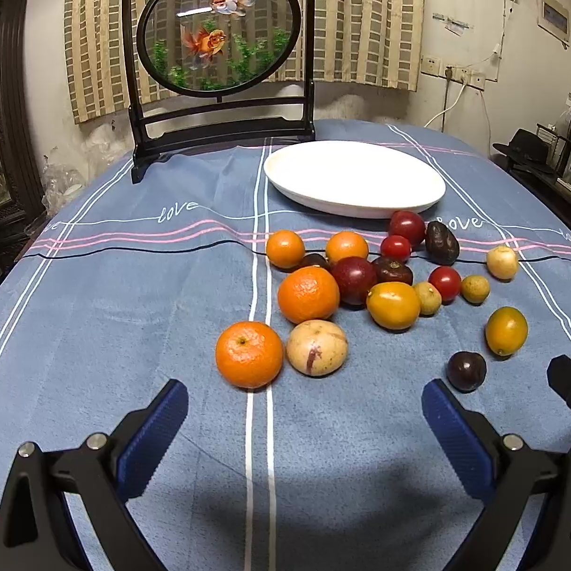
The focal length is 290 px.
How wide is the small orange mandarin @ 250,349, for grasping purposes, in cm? Roughly 4.3 cm.
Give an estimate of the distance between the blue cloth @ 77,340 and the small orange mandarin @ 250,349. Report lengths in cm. Roughly 17.5 cm.
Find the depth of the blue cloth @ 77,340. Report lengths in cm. Roughly 20.2 cm.
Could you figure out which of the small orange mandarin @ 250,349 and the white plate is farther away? The white plate.
